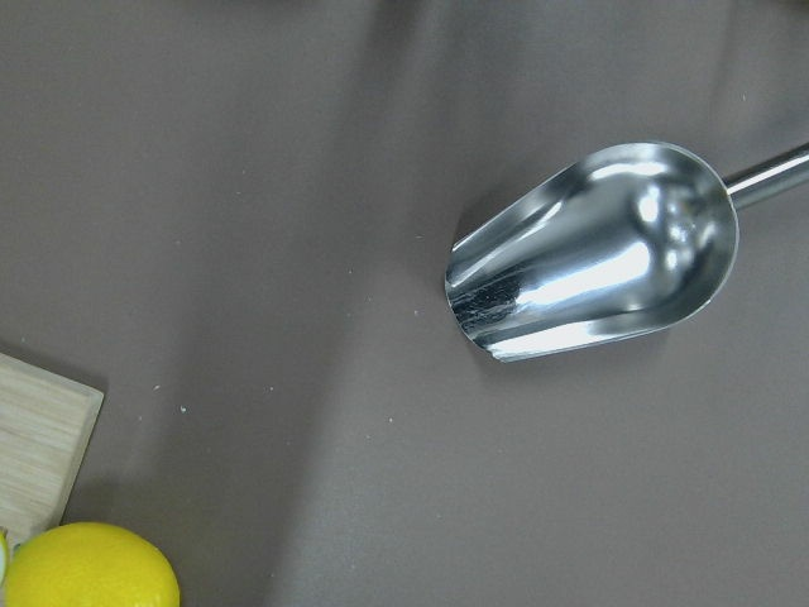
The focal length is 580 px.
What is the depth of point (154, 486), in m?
0.331
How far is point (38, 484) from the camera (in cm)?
31.7
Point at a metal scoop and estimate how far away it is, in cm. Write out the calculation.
Pixel: (596, 252)
Endpoints: (612, 147), (650, 333)
Size in pixels = sqrt((650 - 612)**2 + (333 - 147)**2) = 190 px
True size ~ 10.1 cm
Depth = focal length * true size / size in pixels = 580 * 10.1 / 190 = 30.8 cm
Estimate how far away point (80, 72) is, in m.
0.329
